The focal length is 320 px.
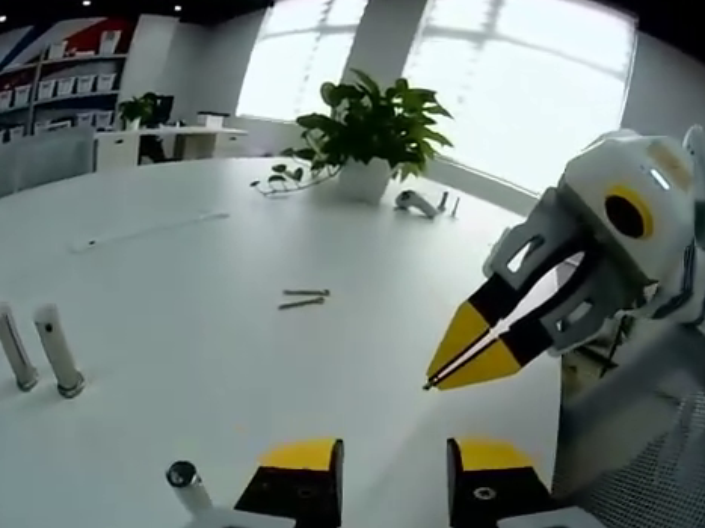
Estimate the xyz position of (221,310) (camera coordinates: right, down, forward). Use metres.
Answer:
(-0.129, 0.042, 0.292)

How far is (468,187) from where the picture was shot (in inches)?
88.89

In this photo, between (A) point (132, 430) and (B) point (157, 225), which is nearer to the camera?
(A) point (132, 430)

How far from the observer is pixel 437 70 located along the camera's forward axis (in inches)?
87.45

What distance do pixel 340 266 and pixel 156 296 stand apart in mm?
245

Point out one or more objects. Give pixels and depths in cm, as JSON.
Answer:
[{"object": "short upright metal pin", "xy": [187, 481], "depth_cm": 8.7}]

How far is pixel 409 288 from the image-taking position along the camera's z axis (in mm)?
423

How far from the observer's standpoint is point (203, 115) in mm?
3225

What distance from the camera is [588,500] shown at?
5.92 inches

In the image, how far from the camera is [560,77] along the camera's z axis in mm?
1695

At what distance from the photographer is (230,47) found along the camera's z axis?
3.610 metres

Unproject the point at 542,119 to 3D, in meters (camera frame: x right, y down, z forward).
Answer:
(1.338, -1.110, 1.872)

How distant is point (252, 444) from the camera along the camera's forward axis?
17.1cm

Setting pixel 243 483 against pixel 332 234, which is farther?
pixel 332 234

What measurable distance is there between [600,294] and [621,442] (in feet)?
0.568

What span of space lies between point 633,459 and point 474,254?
549 millimetres

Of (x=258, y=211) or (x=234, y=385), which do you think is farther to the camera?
(x=258, y=211)

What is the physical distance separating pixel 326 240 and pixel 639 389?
0.474 m
